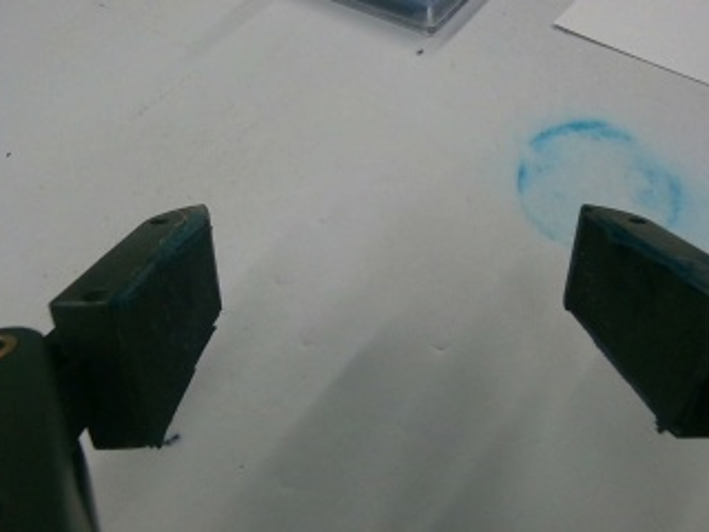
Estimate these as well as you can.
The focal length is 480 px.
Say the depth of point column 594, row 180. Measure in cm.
approximately 14.3 cm

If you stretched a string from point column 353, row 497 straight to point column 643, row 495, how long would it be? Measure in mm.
approximately 65 mm

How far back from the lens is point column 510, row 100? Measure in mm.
approximately 163 mm

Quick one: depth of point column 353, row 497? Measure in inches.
approximately 4.4 in

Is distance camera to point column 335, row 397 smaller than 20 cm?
yes

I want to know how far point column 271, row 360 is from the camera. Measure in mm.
approximately 133 mm

